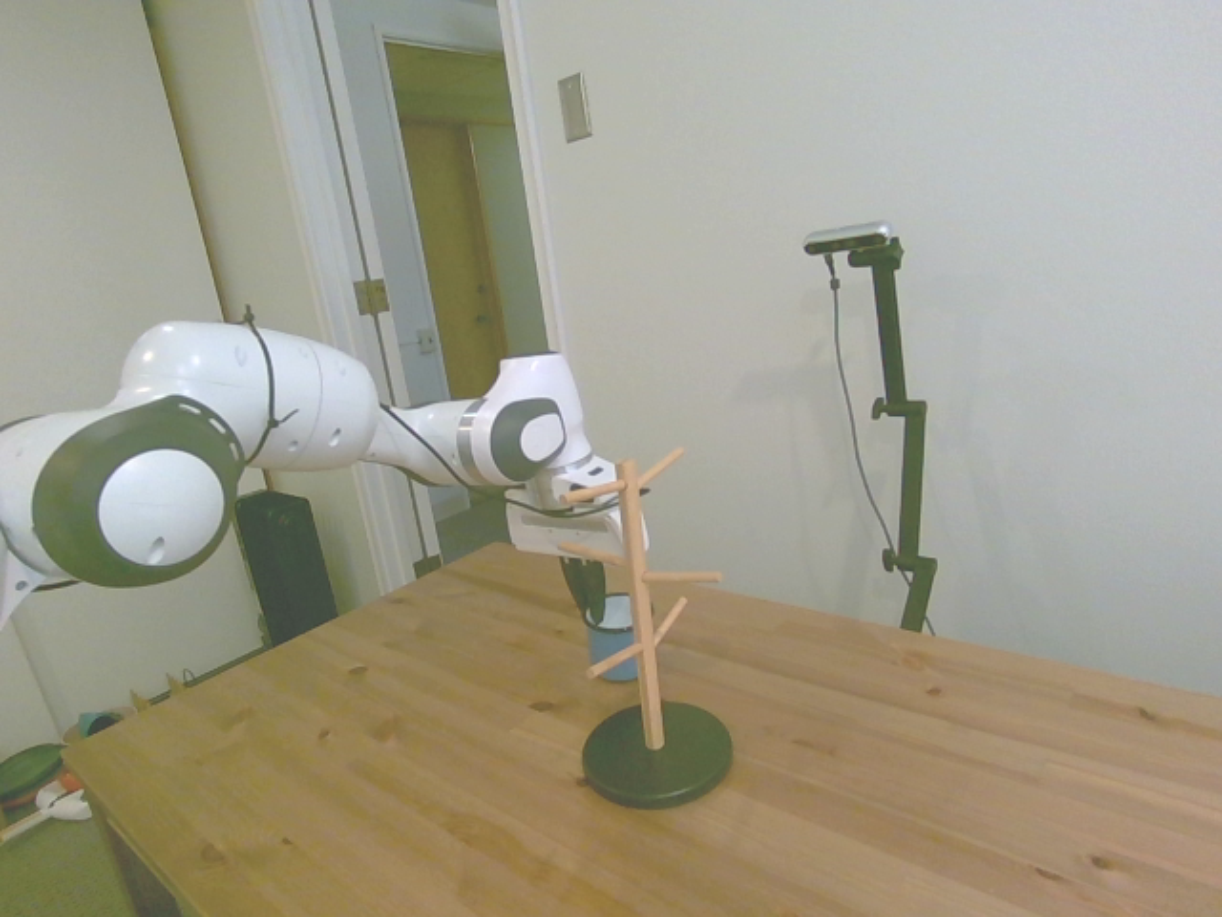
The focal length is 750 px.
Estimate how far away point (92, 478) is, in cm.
40.9
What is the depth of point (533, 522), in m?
0.942
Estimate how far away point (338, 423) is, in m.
0.588
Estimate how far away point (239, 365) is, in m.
0.526
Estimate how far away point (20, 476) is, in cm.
42.7
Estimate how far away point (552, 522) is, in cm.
92.1
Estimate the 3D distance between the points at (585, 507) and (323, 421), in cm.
35.1
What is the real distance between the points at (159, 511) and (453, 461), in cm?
37.9
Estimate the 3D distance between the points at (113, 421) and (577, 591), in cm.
59.7
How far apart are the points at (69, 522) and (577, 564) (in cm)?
59.2
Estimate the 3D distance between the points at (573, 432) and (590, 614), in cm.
24.0
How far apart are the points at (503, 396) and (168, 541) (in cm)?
39.8
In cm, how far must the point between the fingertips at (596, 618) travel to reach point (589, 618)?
1.3
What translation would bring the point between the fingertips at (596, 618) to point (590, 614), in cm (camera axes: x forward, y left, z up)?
-1.3, 0.7, 0.8
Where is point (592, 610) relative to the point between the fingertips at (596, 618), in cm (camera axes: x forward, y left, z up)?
-1.8, 0.4, 1.3
